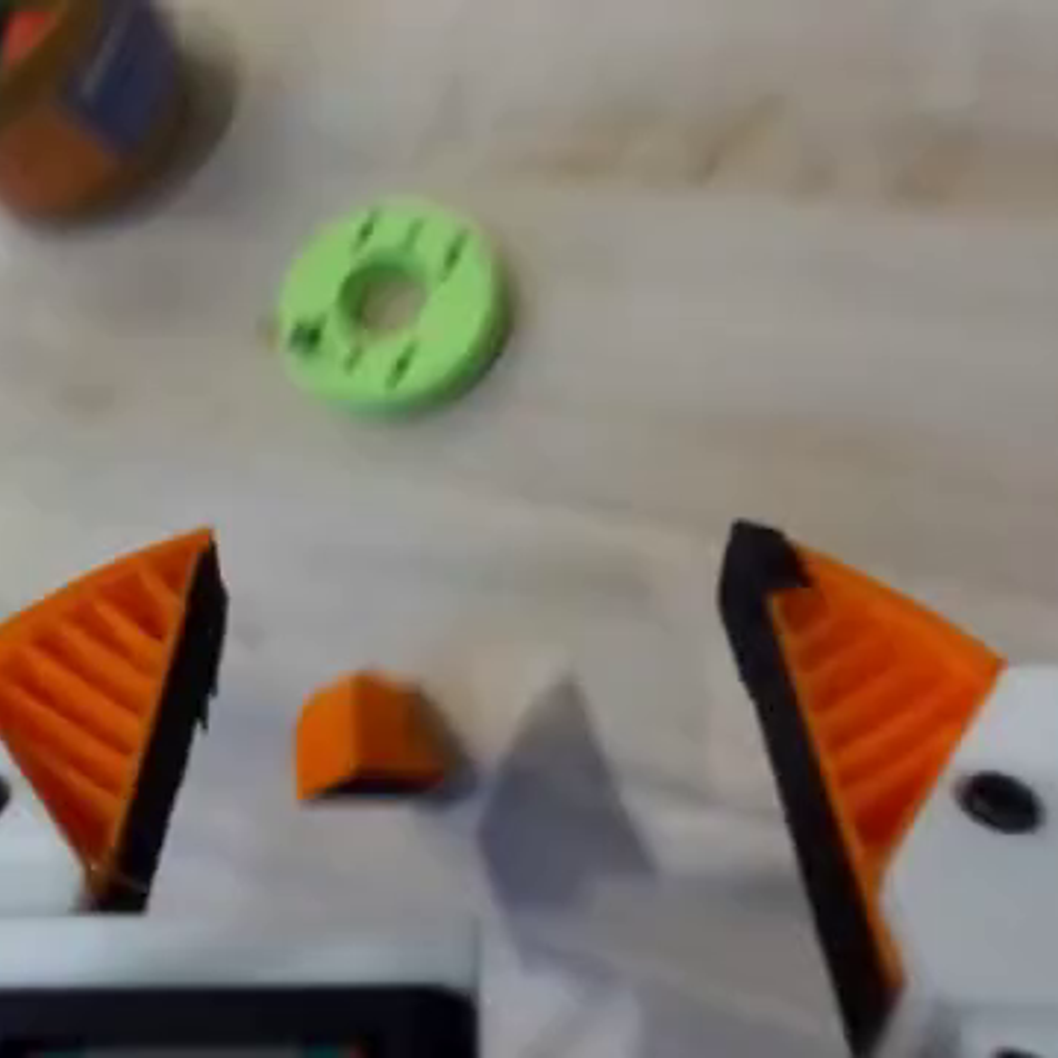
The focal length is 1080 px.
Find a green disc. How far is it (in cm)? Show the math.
Pixel: (401, 254)
Endpoints: (280, 307), (504, 307)
Size in the image = 504 - 280 = 224 px
Physical size ≈ 8.9 cm
Depth = focal length × physical size / size in the image = 1080 × 8.9 / 224 = 42.9 cm
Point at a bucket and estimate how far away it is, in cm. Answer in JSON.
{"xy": [54, 130], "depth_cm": 42.1}
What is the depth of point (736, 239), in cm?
39.7
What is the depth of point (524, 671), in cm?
37.3
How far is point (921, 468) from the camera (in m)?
0.355
